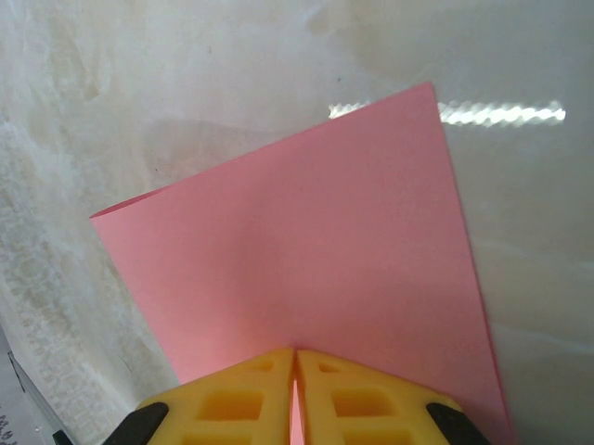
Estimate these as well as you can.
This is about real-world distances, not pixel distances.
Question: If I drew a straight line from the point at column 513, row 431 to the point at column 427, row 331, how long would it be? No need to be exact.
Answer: 2 cm

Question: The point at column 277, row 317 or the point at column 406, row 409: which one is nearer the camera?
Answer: the point at column 406, row 409

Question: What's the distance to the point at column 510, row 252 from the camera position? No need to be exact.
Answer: 5 cm

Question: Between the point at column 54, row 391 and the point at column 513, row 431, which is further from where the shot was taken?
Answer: the point at column 54, row 391

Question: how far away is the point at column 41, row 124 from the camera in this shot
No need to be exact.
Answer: 16 cm

